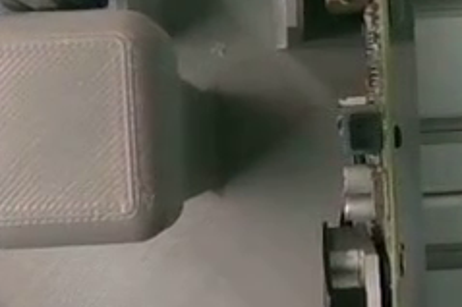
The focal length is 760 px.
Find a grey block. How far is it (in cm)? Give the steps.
Location: (57, 109)
Endpoints: (52, 15), (63, 244)
Span in the image = sqrt((63 - 52)^2 + (244 - 15)^2) = 229 px
True span ≈ 2.8 cm
Depth = focal length * true span / span in the image = 760 * 2.8 / 229 = 9.3 cm
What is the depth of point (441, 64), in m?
0.239
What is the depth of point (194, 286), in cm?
23.4
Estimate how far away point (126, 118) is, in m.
0.092
